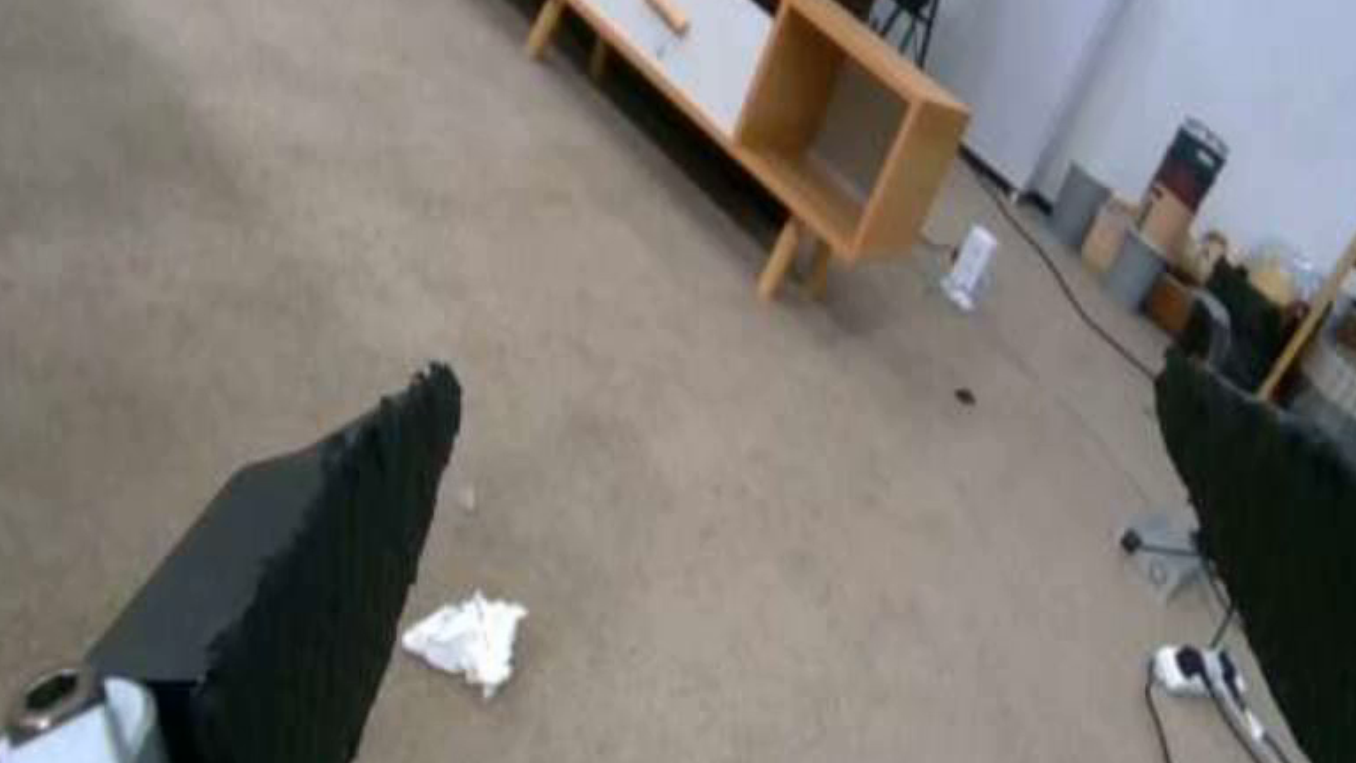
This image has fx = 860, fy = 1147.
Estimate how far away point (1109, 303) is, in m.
3.354
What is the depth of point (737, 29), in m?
1.613
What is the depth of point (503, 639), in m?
0.733
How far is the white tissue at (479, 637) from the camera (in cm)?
70.4
